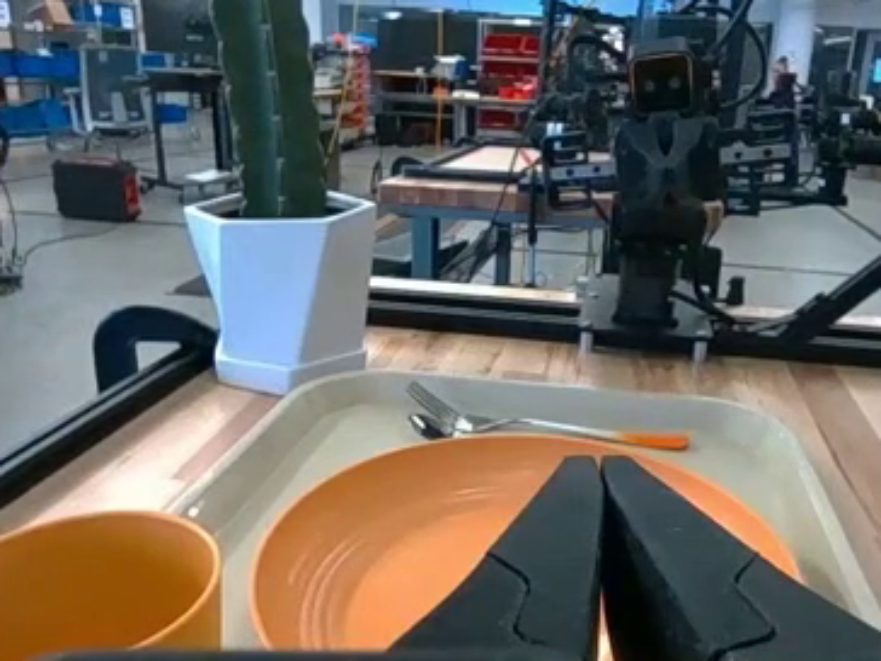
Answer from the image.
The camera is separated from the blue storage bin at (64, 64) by 4.710 m.
